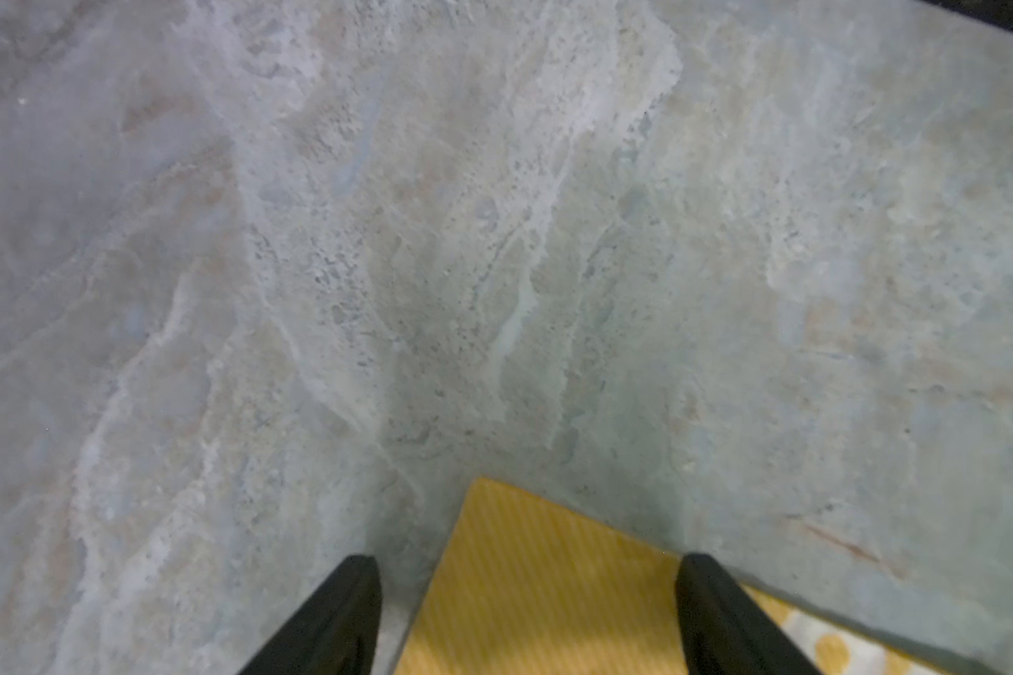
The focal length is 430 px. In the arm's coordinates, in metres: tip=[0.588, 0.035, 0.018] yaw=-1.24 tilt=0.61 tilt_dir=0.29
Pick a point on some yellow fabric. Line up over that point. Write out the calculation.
Yellow fabric: pixel (546, 616)
Where the gripper would land: (531, 567)
Gap right in the image ≈ 0.003 m
Gap up in the image ≈ -0.010 m
Image right, in the arm's axes = (cos(yaw), sin(yaw)) = (cos(-1.24), sin(-1.24)) = (0.325, -0.946)
Image up, in the arm's axes = (-sin(yaw), cos(yaw)) = (0.946, 0.325)
Move = gap right * image right + gap up * image up = 0.003 * (0.325, -0.946) + (-0.010) * (0.946, 0.325) = (-0.008, -0.006) m
Goal = tip + move = (0.588, 0.035) + (-0.008, -0.006) = (0.580, 0.029) m
Distance to move = sqrt((-0.008)^2 + (-0.006)^2) = 0.010 m
Lined up to begin with (within 0.02 m)? 0.010 < 0.02, so yes
